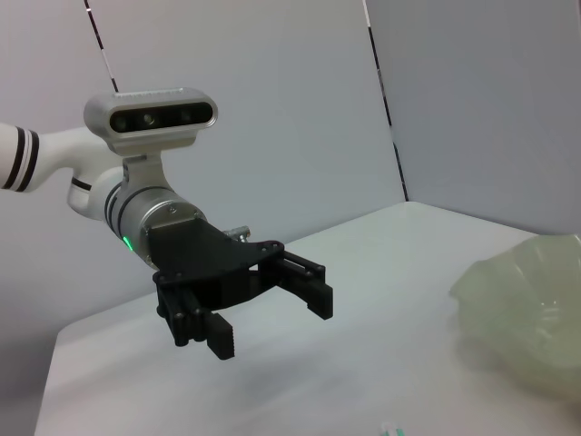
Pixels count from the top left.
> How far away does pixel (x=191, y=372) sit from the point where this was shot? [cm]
57.4cm.
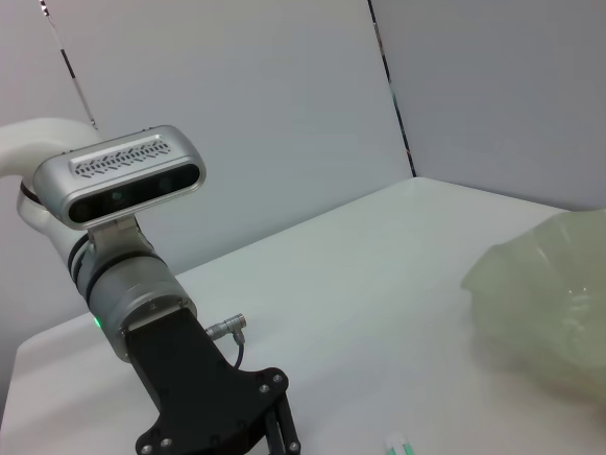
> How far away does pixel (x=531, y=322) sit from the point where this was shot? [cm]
46.6cm.
